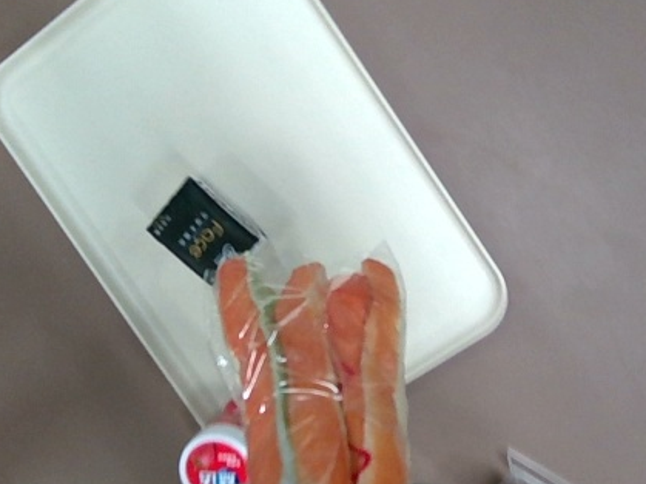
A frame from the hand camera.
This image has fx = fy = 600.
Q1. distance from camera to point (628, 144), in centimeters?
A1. It's 41.6 cm away.

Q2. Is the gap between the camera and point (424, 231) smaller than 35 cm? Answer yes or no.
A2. No.

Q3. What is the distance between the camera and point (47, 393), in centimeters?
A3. It's roughly 51.6 cm from the lens.

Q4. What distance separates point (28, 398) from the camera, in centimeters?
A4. The depth is 52.0 cm.

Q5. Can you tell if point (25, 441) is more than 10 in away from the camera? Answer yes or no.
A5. Yes.

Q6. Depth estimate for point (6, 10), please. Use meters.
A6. Point (6, 10) sits about 0.485 m away.

